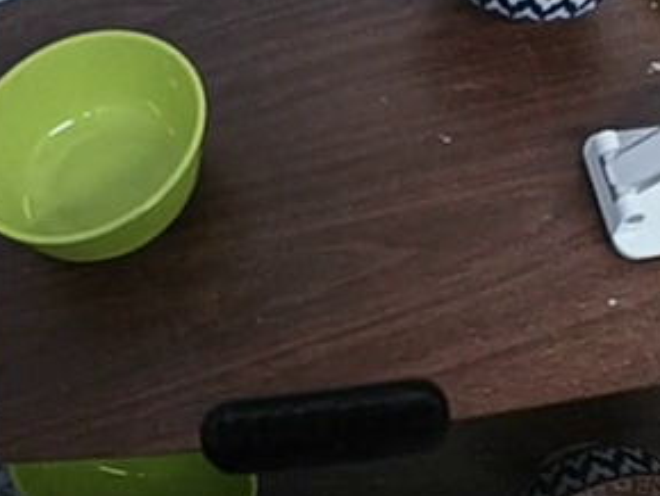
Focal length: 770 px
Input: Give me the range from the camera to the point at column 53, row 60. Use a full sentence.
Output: The depth of the point at column 53, row 60 is 34.3 centimetres.
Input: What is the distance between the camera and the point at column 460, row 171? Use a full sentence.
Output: Along the camera's viewing axis, the point at column 460, row 171 is 35.3 centimetres out.
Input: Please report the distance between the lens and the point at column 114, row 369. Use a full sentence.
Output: The point at column 114, row 369 has a depth from the camera of 32.0 centimetres.
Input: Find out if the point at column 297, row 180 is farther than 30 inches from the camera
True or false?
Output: false
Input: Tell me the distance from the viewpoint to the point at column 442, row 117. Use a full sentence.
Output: The range from the camera to the point at column 442, row 117 is 36.9 centimetres.
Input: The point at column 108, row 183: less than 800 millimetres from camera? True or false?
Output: true
